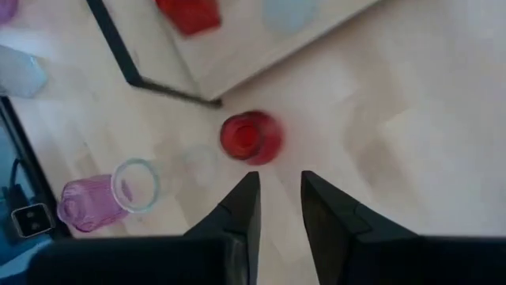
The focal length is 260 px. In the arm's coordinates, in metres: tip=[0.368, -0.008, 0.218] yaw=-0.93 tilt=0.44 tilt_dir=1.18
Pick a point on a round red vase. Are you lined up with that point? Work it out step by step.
Round red vase: pixel (251, 131)
Where the gripper would land: (301, 159)
Error right in the image ≈ -0.040 m
Error up in the image ≈ 0.031 m
Image right, in the arm's axes = (cos(yaw), sin(yaw)) = (cos(-0.93), sin(-0.93)) = (0.598, -0.802)
Image up, in the arm's axes = (-sin(yaw), cos(yaw)) = (0.802, 0.598)
Move = error right × image right + error up × image up = -0.040 × (0.598, -0.802) + 0.031 × (0.802, 0.598) = (0.001, 0.051) m
Goal = tip + move = (0.368, -0.008) + (0.001, 0.051) = (0.369, 0.043) m
Distance to move = √(0.001² + 0.051²) = 0.051 m
Lined up (within 0.02 m)? 0.051 ≥ 0.02, so no
